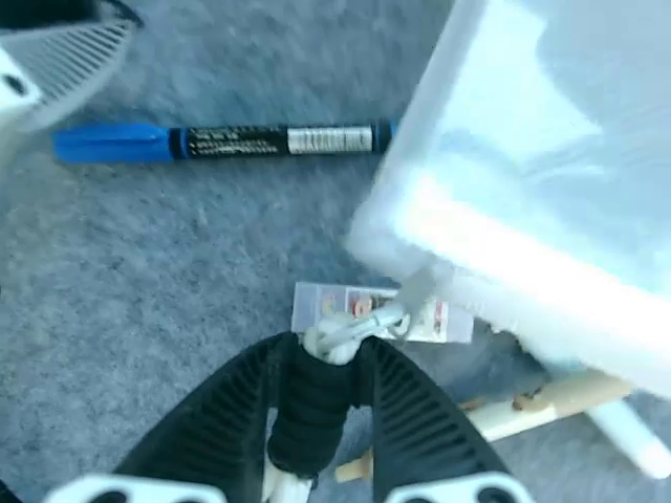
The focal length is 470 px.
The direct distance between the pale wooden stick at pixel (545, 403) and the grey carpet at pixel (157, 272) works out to 138 mm.
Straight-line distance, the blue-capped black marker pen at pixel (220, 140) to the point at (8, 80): 65 mm.
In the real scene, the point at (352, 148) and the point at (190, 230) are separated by 64 mm, point to point.
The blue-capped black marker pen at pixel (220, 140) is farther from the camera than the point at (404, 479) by 80 mm.
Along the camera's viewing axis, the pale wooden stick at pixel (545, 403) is 153 mm out.
